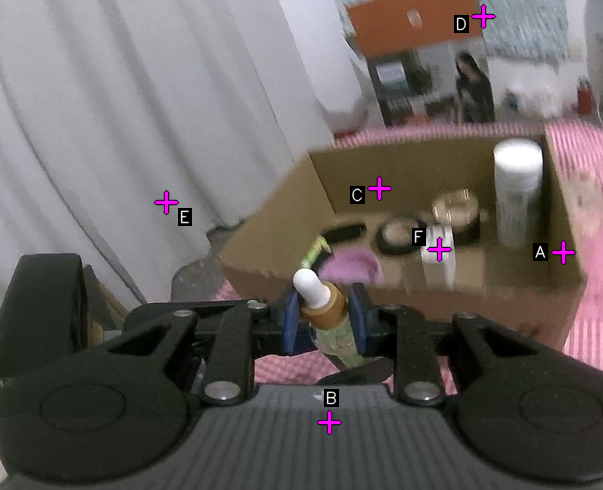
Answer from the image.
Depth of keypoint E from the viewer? 132.5 cm.
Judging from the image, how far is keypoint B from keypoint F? 31.1 cm.
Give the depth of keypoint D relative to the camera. 126.3 cm.
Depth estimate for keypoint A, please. 22.6 cm.
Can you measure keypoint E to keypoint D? 178.9 cm.
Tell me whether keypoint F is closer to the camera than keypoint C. Yes.
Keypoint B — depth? 5.1 cm.
